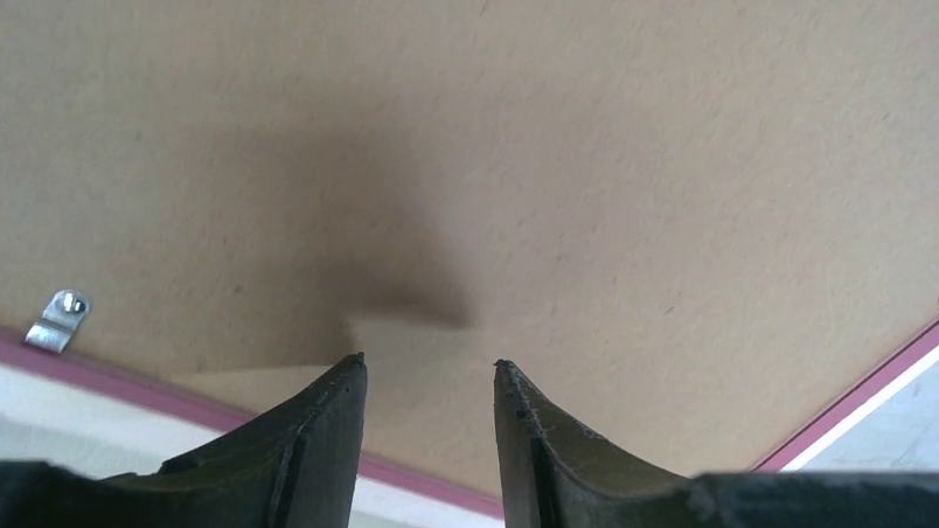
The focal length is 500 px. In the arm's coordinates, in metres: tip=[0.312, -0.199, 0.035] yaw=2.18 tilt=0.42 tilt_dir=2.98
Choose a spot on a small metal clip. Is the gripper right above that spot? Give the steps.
Small metal clip: pixel (48, 335)
Spot straight below the gripper: (414, 330)
Error right in the picture ≈ -0.097 m
Error up in the picture ≈ 0.019 m
Picture right, in the arm's axes = (cos(yaw), sin(yaw)) = (cos(2.18), sin(2.18)) = (-0.572, 0.820)
Picture up, in the arm's axes = (-sin(yaw), cos(yaw)) = (-0.820, -0.572)
Move = error right × picture right + error up × picture up = -0.097 × (-0.572, 0.820) + 0.019 × (-0.820, -0.572) = (0.040, -0.090) m
Target = tip + move = (0.312, -0.199) + (0.040, -0.090) = (0.352, -0.289) m
Distance to move = √(0.040² + (-0.090)²) = 0.098 m
Lined up (within 0.02 m)? 0.098 ≥ 0.02, so no
